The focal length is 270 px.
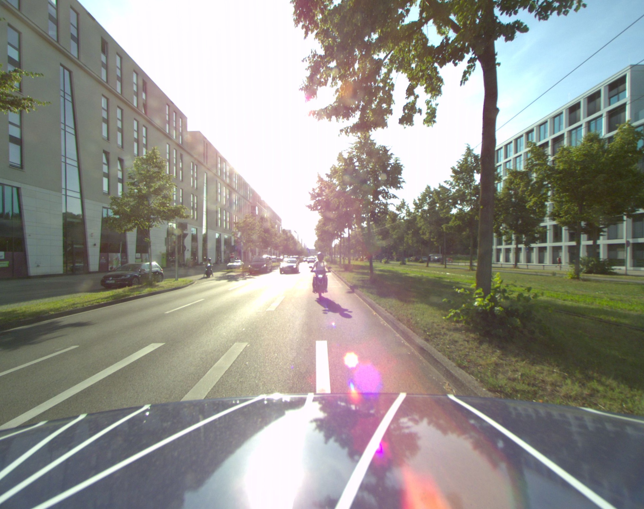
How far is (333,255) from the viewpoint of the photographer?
55.0 meters

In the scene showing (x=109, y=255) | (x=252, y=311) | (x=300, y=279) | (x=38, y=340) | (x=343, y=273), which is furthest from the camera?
(x=109, y=255)

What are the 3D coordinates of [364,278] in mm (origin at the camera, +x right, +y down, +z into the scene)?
(2737, 1550, 17678)

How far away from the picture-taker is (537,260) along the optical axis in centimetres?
4785

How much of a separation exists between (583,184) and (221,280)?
2252cm

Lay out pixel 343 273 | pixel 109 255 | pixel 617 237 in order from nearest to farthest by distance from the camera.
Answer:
pixel 343 273
pixel 109 255
pixel 617 237

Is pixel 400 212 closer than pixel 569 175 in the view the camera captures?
No

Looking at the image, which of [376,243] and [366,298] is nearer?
[366,298]

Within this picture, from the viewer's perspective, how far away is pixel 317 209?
24.3 meters

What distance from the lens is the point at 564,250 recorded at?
42.7 m

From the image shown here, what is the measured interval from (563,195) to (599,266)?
48.8 ft

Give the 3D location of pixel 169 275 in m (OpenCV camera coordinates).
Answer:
(-15.43, 2.09, 26.93)

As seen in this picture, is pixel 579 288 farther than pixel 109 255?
No

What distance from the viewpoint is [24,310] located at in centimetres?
914

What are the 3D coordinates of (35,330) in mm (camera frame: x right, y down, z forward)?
(-7479, 1967, 6783)

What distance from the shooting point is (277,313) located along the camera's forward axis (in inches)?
321

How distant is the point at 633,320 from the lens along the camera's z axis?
6.76 metres

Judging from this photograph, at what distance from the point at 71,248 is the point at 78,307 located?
20720mm

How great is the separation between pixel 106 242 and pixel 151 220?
19117 mm

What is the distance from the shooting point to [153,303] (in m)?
10.6

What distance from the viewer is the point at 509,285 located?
14.6 metres

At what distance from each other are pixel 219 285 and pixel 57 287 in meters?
10.2

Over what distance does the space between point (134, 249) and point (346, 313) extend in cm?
3343
